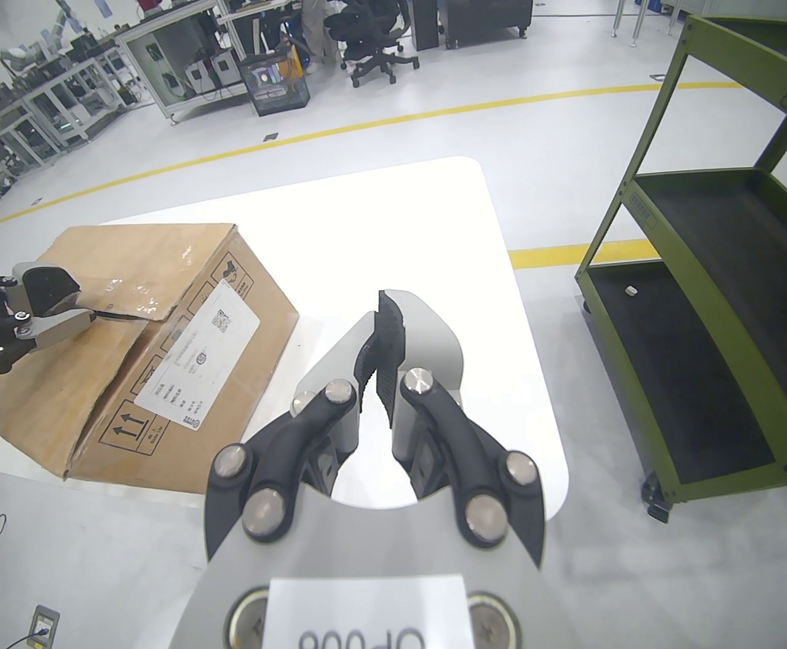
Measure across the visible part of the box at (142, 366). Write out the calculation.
True size ≈ 23.8 cm
Edges: (104, 480), (190, 224)
Apparent size = sqrt((190 - 104)^2 + (480 - 224)^2) = 270 px
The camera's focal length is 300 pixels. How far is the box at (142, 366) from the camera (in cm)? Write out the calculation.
Depth = focal length * true size / apparent size = 300 * 23.8 / 270 = 26.4 cm
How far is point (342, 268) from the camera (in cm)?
45.9
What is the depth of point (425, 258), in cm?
43.5
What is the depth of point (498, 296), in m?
0.37
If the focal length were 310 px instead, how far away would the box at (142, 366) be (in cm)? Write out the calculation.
Depth = focal length * true size / apparent size = 310 * 23.8 / 270 = 27.3 cm
